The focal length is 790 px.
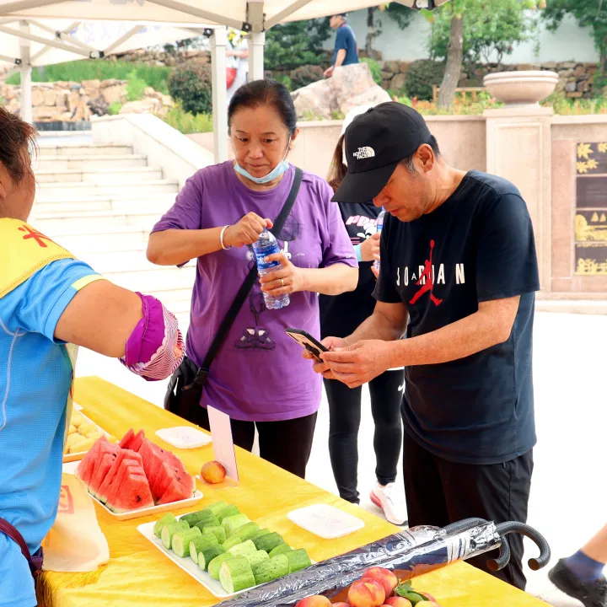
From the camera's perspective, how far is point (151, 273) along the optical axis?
907 centimetres

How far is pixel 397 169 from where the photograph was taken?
2.03m

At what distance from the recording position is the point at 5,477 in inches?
52.3

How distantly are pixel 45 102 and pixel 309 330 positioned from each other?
21.3 m

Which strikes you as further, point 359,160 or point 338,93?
point 338,93

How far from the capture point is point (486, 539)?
1.61 meters

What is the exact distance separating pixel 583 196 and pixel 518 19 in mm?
14433

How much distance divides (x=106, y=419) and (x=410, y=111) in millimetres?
1462

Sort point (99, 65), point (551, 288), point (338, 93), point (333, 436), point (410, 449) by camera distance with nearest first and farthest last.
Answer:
point (410, 449) → point (333, 436) → point (551, 288) → point (338, 93) → point (99, 65)

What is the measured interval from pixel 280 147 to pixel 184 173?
8.90m

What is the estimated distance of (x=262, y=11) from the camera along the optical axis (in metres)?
4.05

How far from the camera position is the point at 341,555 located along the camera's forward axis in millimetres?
1586

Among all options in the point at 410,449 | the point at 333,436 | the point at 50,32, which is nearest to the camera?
the point at 410,449

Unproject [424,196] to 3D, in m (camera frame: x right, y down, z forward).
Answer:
(0.32, -0.28, 2.08)

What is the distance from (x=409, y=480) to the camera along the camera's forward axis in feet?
7.65

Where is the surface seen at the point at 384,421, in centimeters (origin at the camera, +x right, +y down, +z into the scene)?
(39, 56, 378)

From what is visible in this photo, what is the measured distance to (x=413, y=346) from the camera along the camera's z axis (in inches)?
80.0

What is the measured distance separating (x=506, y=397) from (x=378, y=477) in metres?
1.93

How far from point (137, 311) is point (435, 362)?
3.27ft

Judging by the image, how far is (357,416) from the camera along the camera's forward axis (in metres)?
3.74

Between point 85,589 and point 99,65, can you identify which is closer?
point 85,589

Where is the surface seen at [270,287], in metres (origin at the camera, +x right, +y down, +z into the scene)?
(-0.11, -0.05, 2.51)

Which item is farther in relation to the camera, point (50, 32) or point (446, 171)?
point (50, 32)
